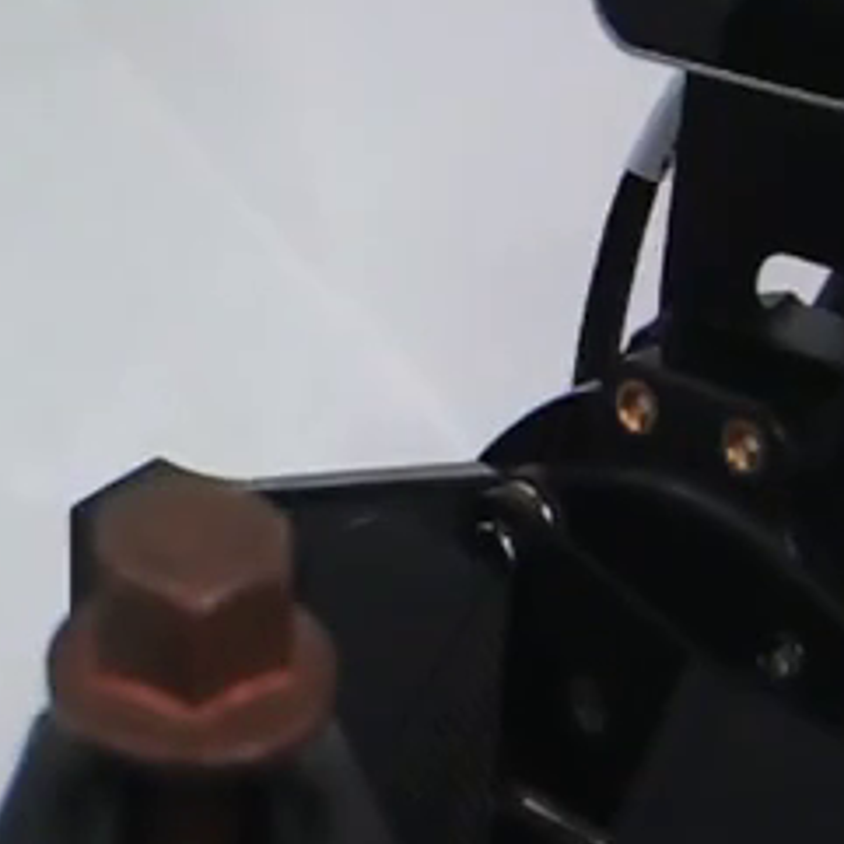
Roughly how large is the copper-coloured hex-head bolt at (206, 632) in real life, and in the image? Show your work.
Actual size: about 1.8 cm
Endpoints: (162, 765), (252, 495)
Size in pixels = sqrt((252 - 162)^2 + (765 - 495)^2) = 285 px
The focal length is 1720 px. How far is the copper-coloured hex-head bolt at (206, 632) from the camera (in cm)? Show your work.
Depth = focal length * actual size / size in pixels = 1720 * 1.8 / 285 = 10.9 cm
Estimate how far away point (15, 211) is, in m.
0.619
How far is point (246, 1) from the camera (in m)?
0.635
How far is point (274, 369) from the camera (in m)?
0.622
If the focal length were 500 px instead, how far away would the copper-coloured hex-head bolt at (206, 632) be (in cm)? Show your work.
Depth = focal length * actual size / size in pixels = 500 * 1.8 / 285 = 3.2 cm
